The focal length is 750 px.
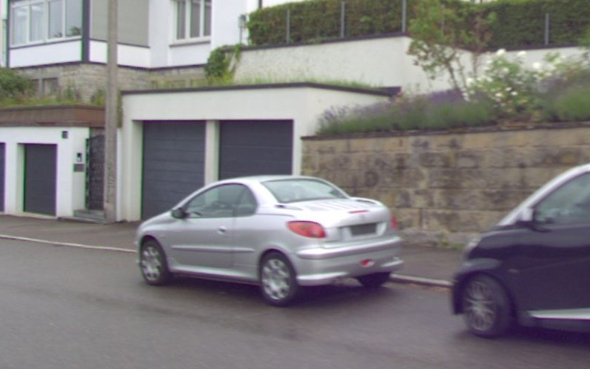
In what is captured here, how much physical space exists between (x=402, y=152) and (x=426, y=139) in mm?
517

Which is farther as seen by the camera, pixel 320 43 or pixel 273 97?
pixel 320 43

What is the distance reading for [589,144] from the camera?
9.89 metres

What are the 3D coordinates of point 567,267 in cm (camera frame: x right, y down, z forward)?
(211, 64, 556)

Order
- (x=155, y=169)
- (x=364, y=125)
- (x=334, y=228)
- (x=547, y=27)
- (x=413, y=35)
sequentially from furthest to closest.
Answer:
(x=155, y=169) → (x=547, y=27) → (x=413, y=35) → (x=364, y=125) → (x=334, y=228)

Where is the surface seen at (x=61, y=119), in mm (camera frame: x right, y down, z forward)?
(-6216, -1750, 21772)

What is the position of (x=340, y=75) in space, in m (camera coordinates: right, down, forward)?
(1.11, -2.50, 17.55)

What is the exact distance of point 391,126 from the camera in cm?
1274

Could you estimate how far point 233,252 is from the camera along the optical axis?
8555 millimetres

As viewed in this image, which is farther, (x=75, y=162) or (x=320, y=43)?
(x=75, y=162)

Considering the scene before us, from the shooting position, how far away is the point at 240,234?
27.9ft

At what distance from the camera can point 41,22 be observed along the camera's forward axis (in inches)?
1149

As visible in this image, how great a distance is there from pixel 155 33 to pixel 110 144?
10.6m

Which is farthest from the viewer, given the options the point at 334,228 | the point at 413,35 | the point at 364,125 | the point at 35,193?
the point at 35,193

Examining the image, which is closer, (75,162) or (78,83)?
(75,162)

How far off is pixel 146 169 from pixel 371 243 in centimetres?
1150

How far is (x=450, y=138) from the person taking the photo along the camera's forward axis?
1167 cm

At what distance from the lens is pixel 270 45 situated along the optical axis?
65.9 ft

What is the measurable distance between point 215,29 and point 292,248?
18971 millimetres

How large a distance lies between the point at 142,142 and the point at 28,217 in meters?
5.95

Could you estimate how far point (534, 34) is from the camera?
57.3 ft

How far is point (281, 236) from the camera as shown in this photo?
7.99 m

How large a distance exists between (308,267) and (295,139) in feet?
22.7
